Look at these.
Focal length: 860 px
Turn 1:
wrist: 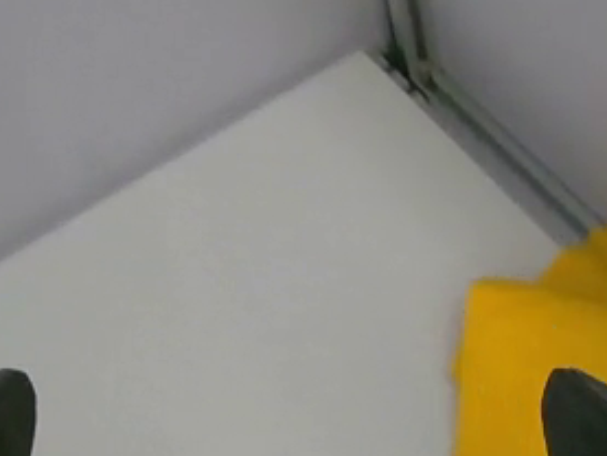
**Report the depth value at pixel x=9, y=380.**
13.7 cm

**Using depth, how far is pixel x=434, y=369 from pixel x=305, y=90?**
26.2 cm

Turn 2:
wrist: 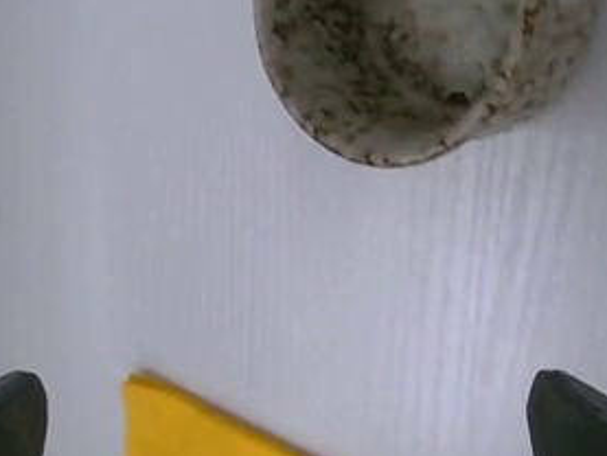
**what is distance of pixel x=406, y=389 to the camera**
24.0 cm

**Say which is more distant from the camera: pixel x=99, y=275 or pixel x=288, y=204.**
pixel x=99, y=275

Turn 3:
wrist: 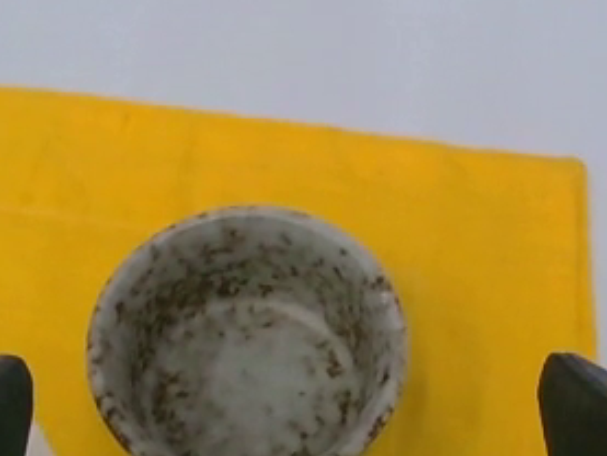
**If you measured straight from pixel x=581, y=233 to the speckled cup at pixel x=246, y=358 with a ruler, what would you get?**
10.8 cm

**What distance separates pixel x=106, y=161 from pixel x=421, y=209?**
9.8 cm

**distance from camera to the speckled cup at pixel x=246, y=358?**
22.6 cm

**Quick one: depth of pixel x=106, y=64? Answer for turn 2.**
30.4 cm

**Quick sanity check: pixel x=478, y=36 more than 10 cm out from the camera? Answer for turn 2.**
yes

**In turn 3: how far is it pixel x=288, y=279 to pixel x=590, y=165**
11.0 cm

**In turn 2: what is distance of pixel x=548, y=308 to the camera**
20.6 cm

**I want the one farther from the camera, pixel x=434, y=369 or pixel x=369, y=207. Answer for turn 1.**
pixel x=369, y=207

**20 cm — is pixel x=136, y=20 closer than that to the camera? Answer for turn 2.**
no

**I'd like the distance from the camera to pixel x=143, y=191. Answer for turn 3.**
26.1 cm

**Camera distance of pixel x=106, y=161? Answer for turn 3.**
26.7 cm

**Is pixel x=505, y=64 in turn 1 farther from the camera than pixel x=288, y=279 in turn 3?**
yes

